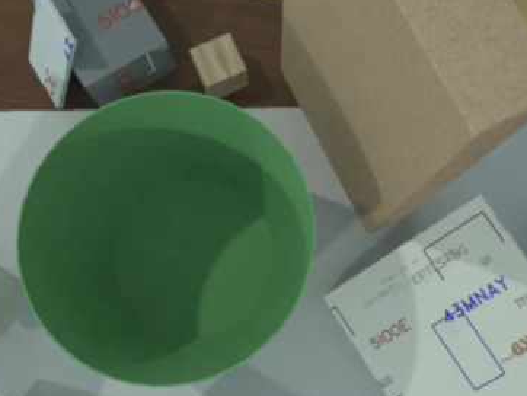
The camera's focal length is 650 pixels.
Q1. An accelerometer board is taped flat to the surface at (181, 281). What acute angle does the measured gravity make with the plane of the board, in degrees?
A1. roughly 90 deg

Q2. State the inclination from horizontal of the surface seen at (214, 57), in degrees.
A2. roughly 0 deg

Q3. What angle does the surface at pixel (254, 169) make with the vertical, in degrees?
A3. roughly 13 deg

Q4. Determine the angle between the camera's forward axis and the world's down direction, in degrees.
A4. roughly 11 deg

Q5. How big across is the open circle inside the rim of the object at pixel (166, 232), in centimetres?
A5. roughly 15.3 cm

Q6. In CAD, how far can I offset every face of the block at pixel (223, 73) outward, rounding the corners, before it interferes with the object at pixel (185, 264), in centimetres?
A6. roughly 4.9 cm

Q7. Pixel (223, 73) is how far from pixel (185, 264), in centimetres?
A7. roughly 13.8 cm

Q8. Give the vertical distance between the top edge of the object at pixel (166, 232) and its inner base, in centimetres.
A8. roughly 12.6 cm

